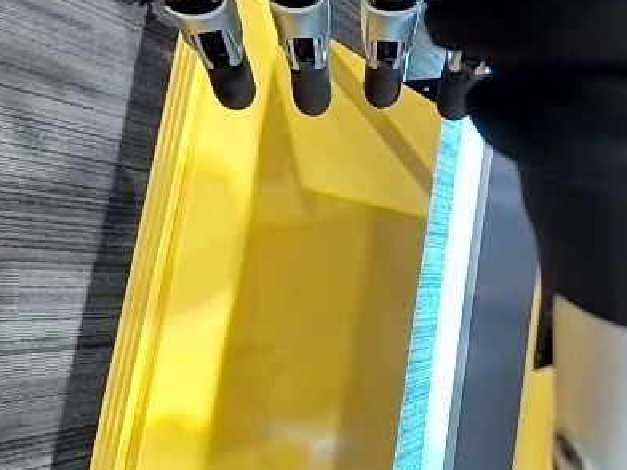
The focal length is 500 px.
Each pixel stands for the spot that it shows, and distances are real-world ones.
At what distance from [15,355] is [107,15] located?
1.240ft

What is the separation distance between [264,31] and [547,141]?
0.462m

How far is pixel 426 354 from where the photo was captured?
3.477 feet

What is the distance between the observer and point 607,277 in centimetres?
6.5

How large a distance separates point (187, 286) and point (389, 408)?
37.8 centimetres

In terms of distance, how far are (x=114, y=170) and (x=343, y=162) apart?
0.865 feet

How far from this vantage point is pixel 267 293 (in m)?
0.510

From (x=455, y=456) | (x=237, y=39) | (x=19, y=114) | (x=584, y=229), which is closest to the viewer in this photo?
(x=584, y=229)

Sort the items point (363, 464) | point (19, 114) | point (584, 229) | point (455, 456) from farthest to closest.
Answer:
point (455, 456)
point (363, 464)
point (19, 114)
point (584, 229)

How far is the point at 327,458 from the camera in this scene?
599mm

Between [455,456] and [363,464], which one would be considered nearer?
[363,464]

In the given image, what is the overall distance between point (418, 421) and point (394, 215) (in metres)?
0.588

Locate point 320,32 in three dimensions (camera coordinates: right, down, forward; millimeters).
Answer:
(2, -69, 166)

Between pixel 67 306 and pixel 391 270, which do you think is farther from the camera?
pixel 391 270

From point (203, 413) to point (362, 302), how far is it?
9.27 inches

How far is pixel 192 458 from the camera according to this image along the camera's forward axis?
46.2cm

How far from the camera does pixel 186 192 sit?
432 mm

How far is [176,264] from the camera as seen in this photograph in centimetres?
43.1

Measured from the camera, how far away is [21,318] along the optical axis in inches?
21.21

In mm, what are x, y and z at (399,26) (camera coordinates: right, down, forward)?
(29, -71, 165)

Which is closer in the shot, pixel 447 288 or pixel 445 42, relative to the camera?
pixel 445 42

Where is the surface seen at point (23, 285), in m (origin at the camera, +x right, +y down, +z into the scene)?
(-0.298, 0.051, 0.535)

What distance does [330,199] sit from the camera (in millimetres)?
563
